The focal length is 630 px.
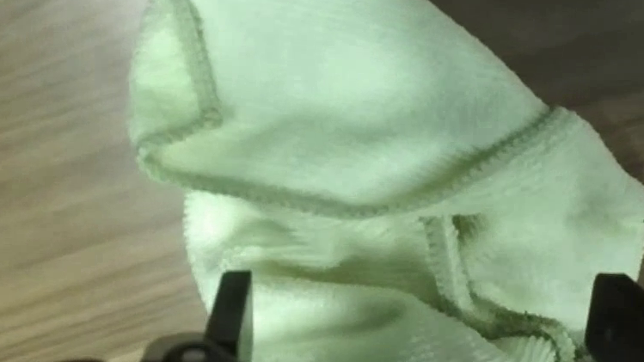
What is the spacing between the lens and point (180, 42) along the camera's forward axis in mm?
171

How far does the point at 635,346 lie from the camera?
13.9 cm

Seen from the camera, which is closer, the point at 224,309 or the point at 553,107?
the point at 224,309

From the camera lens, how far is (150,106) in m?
0.17

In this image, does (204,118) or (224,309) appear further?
(204,118)

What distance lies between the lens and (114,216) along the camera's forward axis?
8.27 inches

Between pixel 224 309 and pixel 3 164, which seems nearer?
pixel 224 309

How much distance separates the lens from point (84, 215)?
0.21 meters

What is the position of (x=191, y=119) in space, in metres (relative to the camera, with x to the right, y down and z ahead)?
(-0.035, -0.017, 0.170)

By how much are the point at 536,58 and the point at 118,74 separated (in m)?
0.13

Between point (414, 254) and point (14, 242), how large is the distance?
0.450ft

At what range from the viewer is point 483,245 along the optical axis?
183 mm

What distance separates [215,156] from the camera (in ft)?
0.55

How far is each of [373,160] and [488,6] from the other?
0.06 m

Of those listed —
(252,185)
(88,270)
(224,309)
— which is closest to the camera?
(224,309)

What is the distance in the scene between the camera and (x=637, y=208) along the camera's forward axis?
0.624 ft

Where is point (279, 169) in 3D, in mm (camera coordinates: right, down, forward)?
(-12, -3, 168)

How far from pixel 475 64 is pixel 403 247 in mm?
54

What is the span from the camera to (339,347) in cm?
17.6

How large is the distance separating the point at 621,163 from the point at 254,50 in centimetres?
11.9

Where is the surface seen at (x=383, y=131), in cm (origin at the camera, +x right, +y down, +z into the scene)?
(1.6, -1.3, 17.1)

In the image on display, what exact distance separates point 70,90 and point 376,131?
0.318 ft

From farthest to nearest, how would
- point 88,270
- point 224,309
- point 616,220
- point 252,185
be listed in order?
point 88,270 → point 616,220 → point 252,185 → point 224,309
